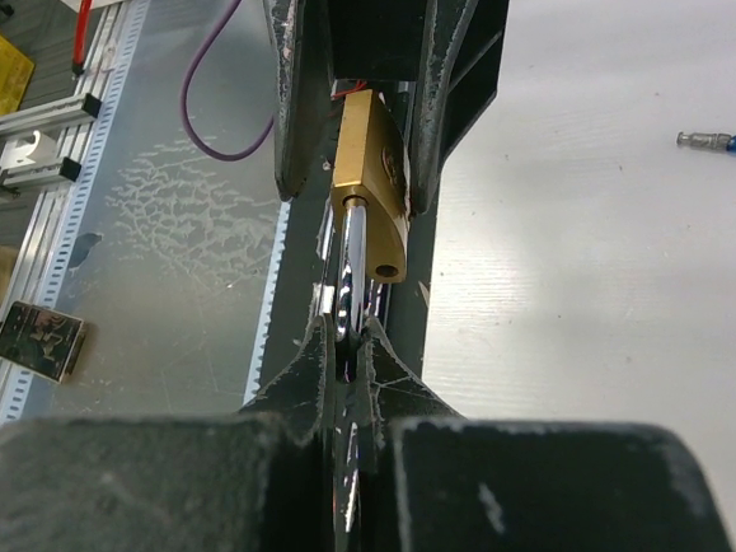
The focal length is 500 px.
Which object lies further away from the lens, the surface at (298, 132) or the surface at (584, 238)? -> The farther one is the surface at (584, 238).
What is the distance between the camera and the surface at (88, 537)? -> Depth: 1.2 inches.
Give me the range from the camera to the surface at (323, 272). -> Roughly 18.7 inches from the viewpoint.
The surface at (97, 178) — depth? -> It's 26.8 inches away.
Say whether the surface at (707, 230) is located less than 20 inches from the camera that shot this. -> Yep
